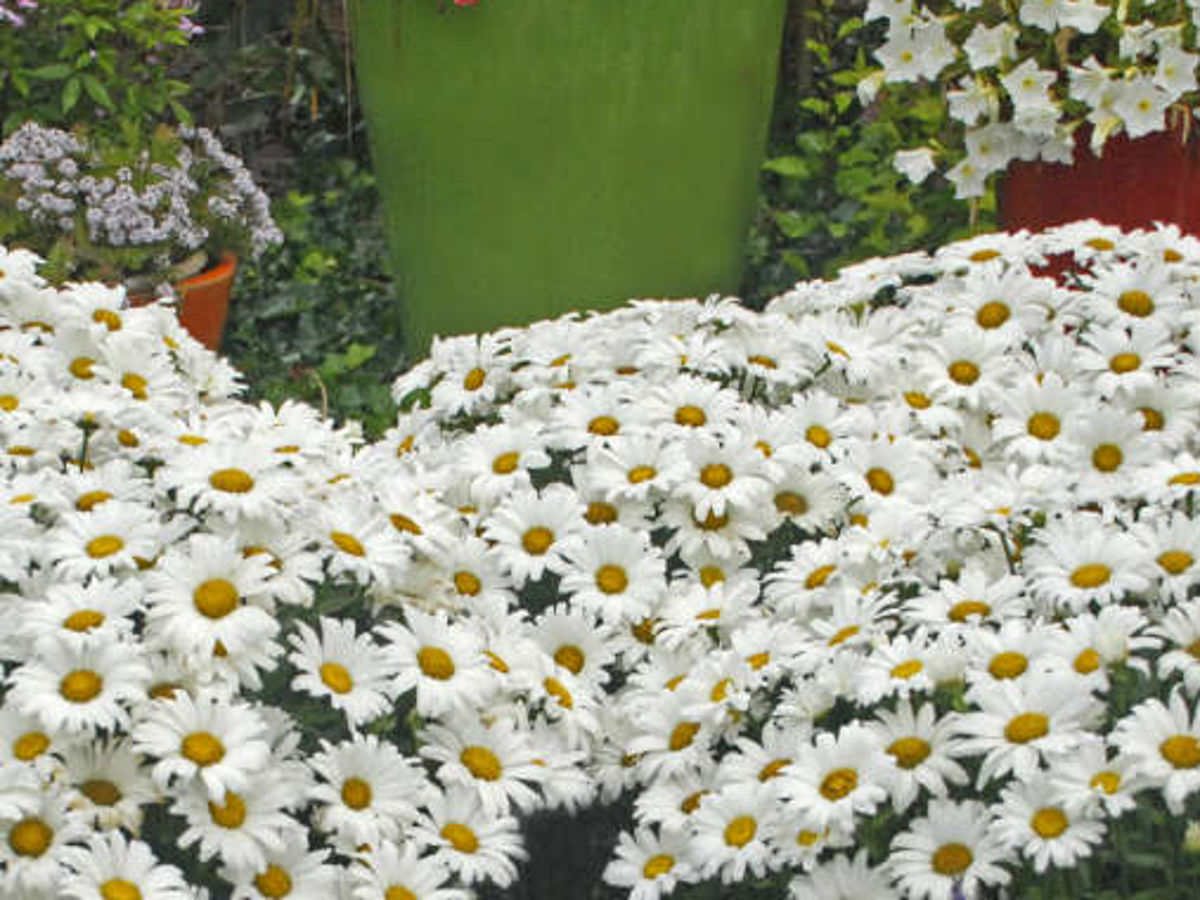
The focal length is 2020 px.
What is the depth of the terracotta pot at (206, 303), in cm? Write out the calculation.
Endpoints: (226, 256), (208, 349)
True span ≈ 21.9 cm
Span in the image = √((226 − 208)² + (349 − 256)²) = 95 px
Distance = focal length × true span / span in the image = 2020 × 21.9 / 95 = 465.7 cm
